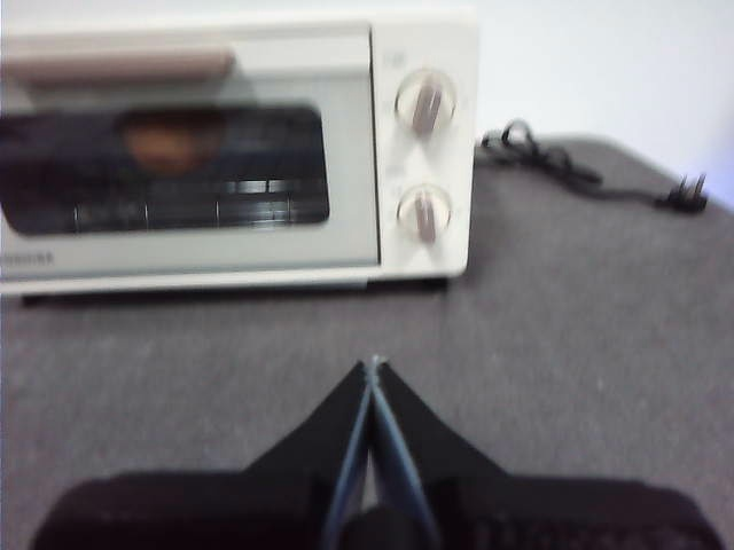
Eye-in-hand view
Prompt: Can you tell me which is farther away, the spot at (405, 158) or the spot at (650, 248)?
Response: the spot at (650, 248)

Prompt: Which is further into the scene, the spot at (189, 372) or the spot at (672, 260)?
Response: the spot at (672, 260)

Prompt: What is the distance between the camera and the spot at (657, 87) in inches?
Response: ~30.8 inches

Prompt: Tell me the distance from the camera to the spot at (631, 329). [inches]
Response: ~14.5 inches

